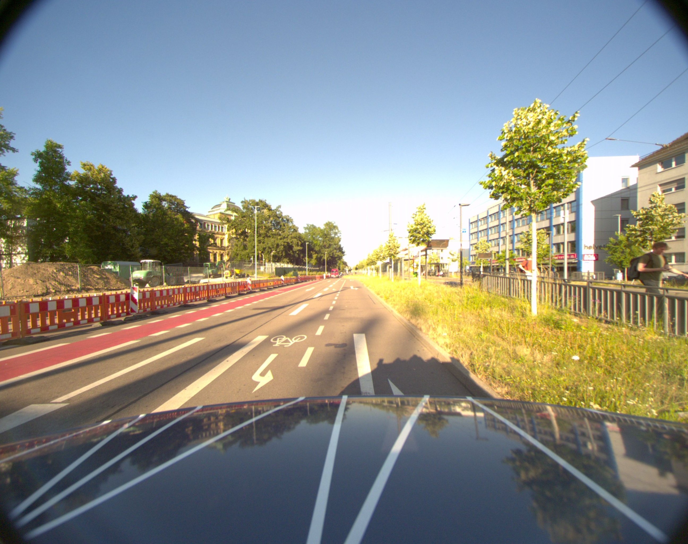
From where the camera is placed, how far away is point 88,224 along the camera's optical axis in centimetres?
3282

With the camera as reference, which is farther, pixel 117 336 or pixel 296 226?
pixel 296 226

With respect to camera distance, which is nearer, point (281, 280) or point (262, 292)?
point (262, 292)

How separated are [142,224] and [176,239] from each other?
5.63 metres

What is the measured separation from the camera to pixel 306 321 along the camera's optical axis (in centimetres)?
828

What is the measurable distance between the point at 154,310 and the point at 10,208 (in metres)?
54.6

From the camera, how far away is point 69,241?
30.8 meters

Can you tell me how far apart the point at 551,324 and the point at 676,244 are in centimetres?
3965

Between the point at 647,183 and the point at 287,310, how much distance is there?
4618cm

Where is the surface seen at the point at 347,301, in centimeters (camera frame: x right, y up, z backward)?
(14, -147, -1341)

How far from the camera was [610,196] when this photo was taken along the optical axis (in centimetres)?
3838

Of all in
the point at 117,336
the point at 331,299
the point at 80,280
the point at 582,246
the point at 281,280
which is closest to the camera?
the point at 117,336

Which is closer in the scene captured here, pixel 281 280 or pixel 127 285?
pixel 127 285

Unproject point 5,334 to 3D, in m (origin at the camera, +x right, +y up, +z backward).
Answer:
(-10.28, -1.82, -7.32)

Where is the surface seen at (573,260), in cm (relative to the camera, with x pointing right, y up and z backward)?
(3764, 233, -3983)

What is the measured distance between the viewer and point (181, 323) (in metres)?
8.82

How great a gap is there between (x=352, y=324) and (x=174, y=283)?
84.9 feet

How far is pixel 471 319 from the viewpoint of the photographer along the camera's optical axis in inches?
273

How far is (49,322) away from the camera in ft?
29.8

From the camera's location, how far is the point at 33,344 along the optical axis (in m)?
6.25

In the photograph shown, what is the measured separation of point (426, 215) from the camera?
1559cm

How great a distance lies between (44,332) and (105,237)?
45511mm

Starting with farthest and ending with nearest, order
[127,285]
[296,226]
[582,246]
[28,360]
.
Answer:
1. [296,226]
2. [582,246]
3. [127,285]
4. [28,360]
